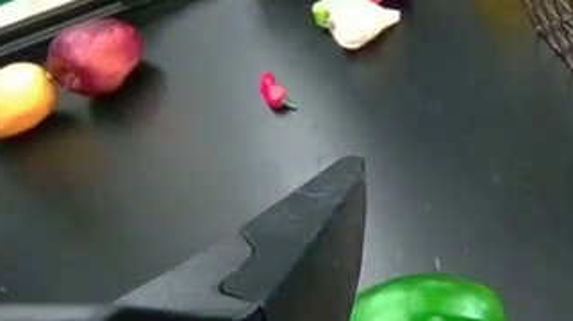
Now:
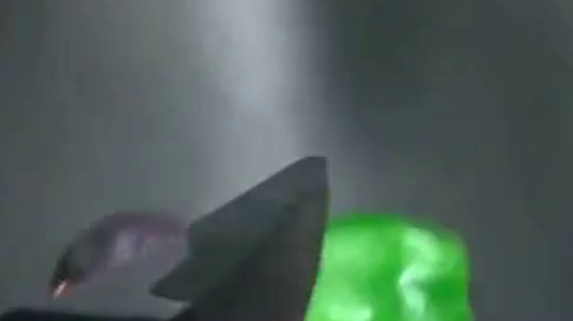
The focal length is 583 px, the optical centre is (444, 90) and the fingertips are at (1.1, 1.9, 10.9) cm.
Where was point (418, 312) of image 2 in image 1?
out of view
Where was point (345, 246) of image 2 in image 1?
[393, 309]
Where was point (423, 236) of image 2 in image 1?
[460, 288]
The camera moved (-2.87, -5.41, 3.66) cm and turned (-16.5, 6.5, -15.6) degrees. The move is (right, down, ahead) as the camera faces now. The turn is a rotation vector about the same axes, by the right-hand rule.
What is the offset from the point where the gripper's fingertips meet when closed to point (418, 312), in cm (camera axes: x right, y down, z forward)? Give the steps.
Same point in image 1: out of view, so can't triangulate
Estimated depth ≈ 22.0 cm
Right of the camera = (x − centre x) × depth / focal length = (418 − 444) × 22.0 / 583 = -1.0 cm
Down from the camera = (y − centre y) × depth / focal length = (312 − 90) × 22.0 / 583 = 8.4 cm
From the fingertips = (right, down, depth) − fingertips = (-1.0, 8.4, 22.0) − (1.1, 1.9, 10.9) = (-2.1, 6.5, 11.1) cm
Is that point where the fingertips would close? no
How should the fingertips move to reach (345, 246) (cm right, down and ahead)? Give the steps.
Same point in image 1: (393, 309)
Lens distortion: small
Without the rotation = (393, 309) rotated by (16.5, -6.5, 15.6) degrees = (298, 107)
Parallax in y = 107 − 246 = -139 px
Pixels from centre = 107 − 90 = 17 px
Depth = (focal length × move down − pixels from centre × move ahead) / parallax = (583 × (-5.41) − 17 × 3.66) / (-139) = (-3154.03 − 62.22) / (-139) = -3216.25 / (-139) = 23.1 cm
Right of the camera = (x − centre x) × depth / focal length = (345 − 444) × 23.1 / 583 = -3.9 cm
Down from the camera = (y − centre y) × depth / focal length = (246 − 90) × 23.1 / 583 = 6.2 cm
From the fingertips = (right, down, depth) − fingertips = (-3.9, 6.2, 23.1) − (1.1, 1.9, 10.9) = (-5.0, 4.3, 12.2) cm
Is that point where the fingertips would close? no
